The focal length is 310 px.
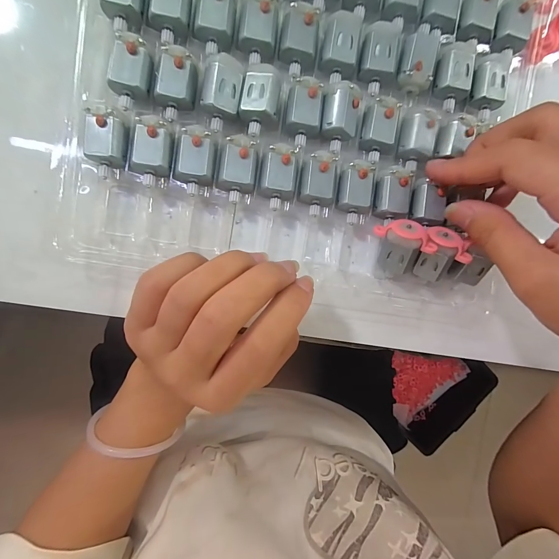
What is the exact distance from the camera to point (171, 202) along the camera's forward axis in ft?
0.568

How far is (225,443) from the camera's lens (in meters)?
0.285

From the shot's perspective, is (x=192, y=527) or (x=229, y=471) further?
(x=229, y=471)

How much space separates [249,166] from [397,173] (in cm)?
8.2

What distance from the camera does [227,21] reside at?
0.155m

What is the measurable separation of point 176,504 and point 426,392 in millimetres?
1075

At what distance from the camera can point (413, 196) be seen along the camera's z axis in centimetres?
18.1

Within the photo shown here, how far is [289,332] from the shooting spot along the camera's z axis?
0.130m

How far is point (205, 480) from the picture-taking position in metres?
0.230

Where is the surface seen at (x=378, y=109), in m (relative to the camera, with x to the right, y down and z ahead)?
(0.054, -0.093, 0.169)

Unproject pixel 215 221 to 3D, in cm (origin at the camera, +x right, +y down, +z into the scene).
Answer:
(-3.7, -3.3, 17.8)

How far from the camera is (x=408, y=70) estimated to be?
16.7cm

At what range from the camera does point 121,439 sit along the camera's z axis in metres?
0.200

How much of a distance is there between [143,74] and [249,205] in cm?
8.1

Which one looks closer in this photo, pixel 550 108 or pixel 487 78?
pixel 550 108

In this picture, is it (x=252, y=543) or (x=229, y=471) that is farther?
(x=229, y=471)

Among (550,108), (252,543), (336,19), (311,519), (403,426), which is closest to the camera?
(550,108)

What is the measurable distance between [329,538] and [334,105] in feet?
0.854

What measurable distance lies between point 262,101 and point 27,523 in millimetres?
315

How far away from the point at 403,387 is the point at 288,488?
37.70 inches

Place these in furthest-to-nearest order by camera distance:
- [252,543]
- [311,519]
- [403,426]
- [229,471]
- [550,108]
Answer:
[403,426]
[229,471]
[311,519]
[252,543]
[550,108]

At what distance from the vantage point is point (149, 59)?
0.505 ft

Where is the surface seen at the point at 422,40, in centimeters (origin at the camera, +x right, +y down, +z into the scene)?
(7.7, -12.9, 16.6)
